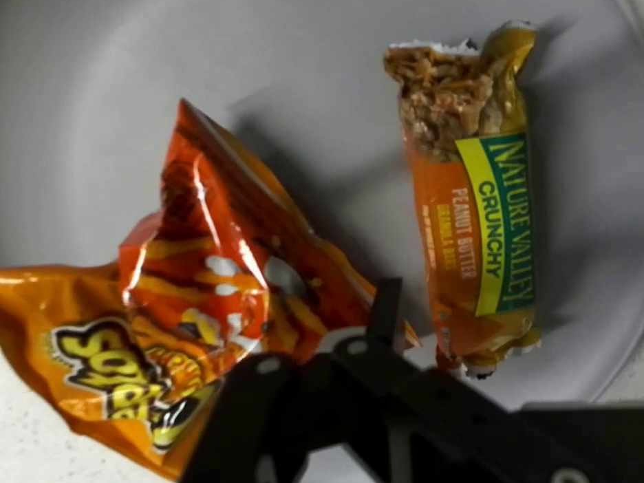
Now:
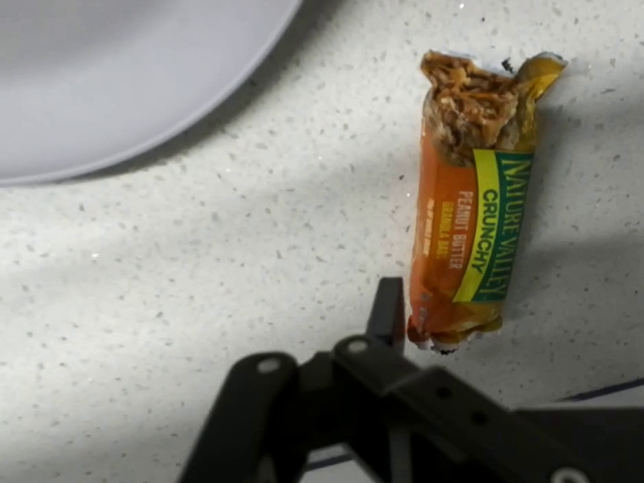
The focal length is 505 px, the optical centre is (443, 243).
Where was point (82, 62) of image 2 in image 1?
hidden
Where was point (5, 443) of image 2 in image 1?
out of view
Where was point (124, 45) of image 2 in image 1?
hidden
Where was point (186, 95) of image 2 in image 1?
hidden
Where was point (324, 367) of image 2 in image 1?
on the gripper
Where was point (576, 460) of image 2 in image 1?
on the gripper
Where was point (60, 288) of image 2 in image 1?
out of view
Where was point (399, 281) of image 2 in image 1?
on the gripper
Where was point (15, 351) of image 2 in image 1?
out of view
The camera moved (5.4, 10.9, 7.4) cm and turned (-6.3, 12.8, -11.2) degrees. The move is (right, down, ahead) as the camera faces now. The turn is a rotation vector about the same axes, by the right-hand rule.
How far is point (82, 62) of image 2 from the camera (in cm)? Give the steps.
Same point in image 1: hidden, so can't triangulate
Estimated depth ≈ 16.2 cm
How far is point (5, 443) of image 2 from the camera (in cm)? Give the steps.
Same point in image 1: out of view, so can't triangulate
Estimated depth ≈ 23.7 cm
